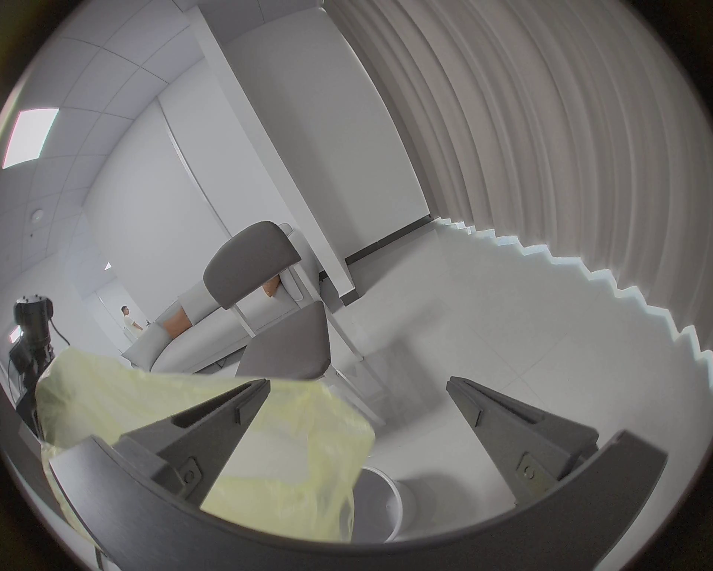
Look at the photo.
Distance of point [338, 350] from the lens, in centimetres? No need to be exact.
about 111cm
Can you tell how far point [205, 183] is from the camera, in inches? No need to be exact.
about 59in
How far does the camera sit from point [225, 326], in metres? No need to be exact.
about 1.36m
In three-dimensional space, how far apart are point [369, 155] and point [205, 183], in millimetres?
about 1683mm
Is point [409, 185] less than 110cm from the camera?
no
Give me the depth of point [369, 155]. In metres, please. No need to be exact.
about 1.68m
